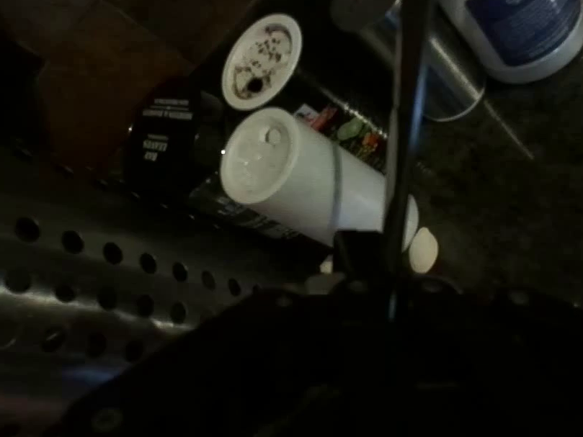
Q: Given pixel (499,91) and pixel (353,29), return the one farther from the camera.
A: Farther: pixel (499,91)
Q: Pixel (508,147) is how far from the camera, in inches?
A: 9.1 in.
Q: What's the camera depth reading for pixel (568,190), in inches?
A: I'd estimate 8.3 in.
